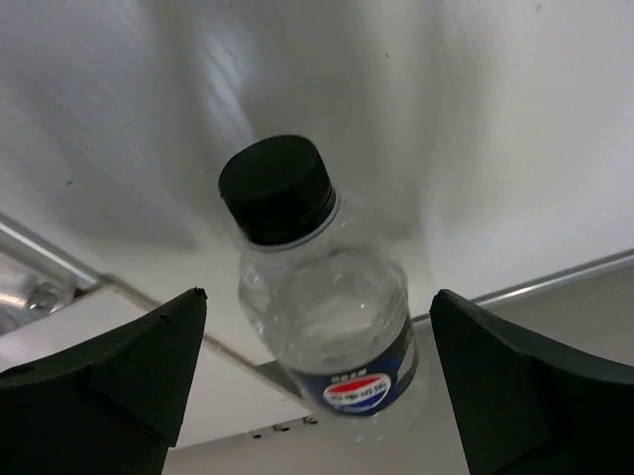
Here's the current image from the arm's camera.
Given the point at (246, 155) and the point at (586, 205), the farther one from the lens is the point at (586, 205).
Seen from the camera, the point at (489, 61) lies at a depth of 113 millimeters.
The scene depth at the point at (459, 166) is 142 millimeters.
The distance between the lens and the point at (319, 229) is 114 millimeters.
The vector from the point at (319, 229) to the point at (586, 205) has a length of 122 millimeters.
The range from the camera to the point at (526, 212) is 162 millimeters.
The direct distance between the point at (459, 166) and the point at (489, 61) works out to 38 millimeters.
